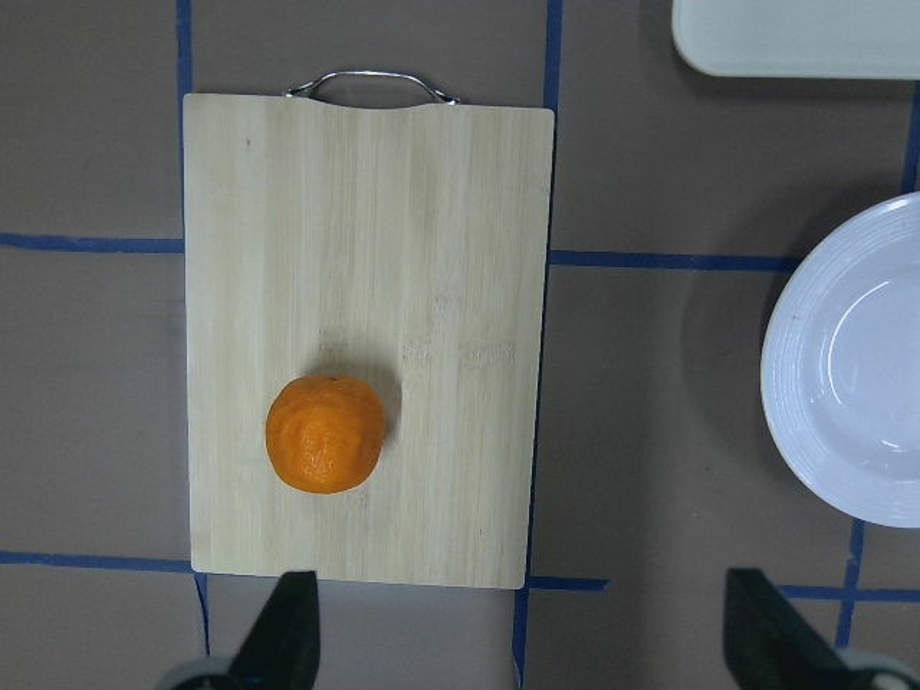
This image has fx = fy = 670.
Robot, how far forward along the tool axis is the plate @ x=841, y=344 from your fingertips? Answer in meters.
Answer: About 0.30 m
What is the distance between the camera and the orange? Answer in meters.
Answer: About 0.40 m
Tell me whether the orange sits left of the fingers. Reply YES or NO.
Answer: YES
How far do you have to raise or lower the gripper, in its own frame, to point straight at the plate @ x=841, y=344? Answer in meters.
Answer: 0.03 m up
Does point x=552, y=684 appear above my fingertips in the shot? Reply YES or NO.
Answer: NO
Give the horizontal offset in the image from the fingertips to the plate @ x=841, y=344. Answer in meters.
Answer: 0.24 m to the right
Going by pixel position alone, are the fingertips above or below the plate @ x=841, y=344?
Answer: Below
